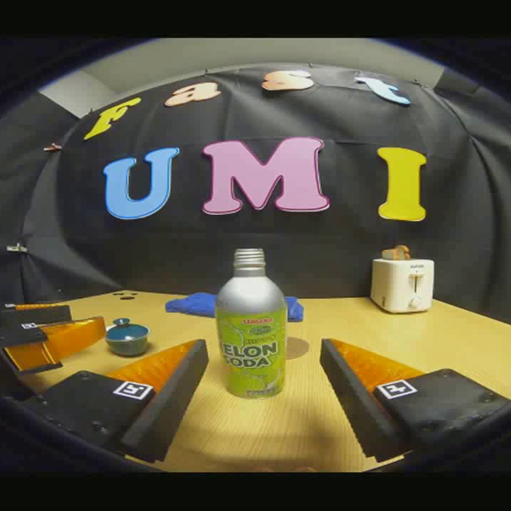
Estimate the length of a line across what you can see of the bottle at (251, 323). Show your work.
Real size ≈ 6.7 cm
Edge pixels: (216, 323), (286, 323)
Apparent size = 286 - 216 = 70 px
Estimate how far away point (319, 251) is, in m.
0.688
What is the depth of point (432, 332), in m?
0.363
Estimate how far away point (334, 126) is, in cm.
58.7
